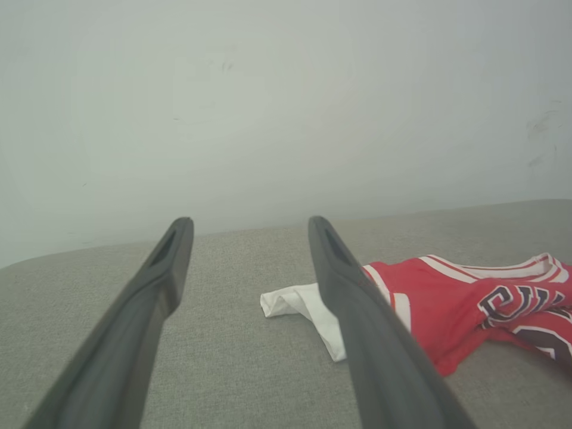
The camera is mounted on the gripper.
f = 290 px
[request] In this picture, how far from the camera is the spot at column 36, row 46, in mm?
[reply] roughly 448 mm
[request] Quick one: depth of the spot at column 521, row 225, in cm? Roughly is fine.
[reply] roughly 47 cm
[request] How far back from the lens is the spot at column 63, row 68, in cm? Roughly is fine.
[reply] roughly 47 cm
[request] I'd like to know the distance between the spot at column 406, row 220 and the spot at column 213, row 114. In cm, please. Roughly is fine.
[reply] roughly 40 cm
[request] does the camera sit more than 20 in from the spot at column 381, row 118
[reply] yes
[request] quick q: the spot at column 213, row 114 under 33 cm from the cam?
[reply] no
